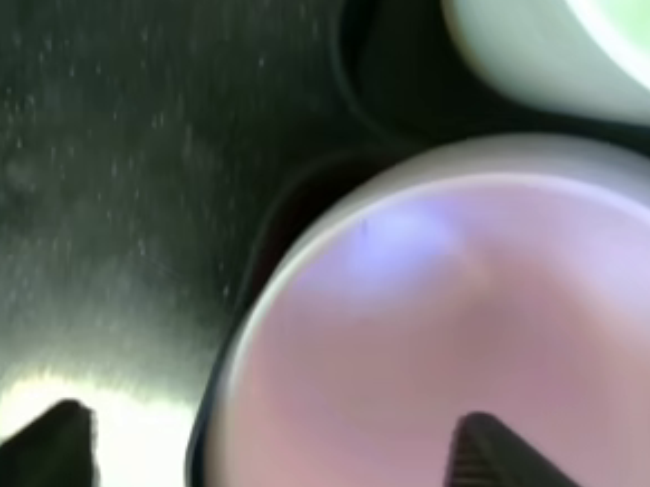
How far does pixel x=94, y=233 sit from pixel x=157, y=137 (inches)? Just the number.
1.1
So how far away from us is pixel x=16, y=139 in this picture (inches)? Just the number.
6.7
Depth estimate for pixel x=39, y=407, please. Use inches. Just the number.
6.8
Please tell me the depth of pixel x=141, y=374 as seen from the camera. Use inches. Just the number.
6.9
how about pixel x=199, y=282, is it farther than 15 in from the camera
(yes/no)
no
What distance separates pixel x=94, y=233 from the camera (inches)? Just the number.
6.8
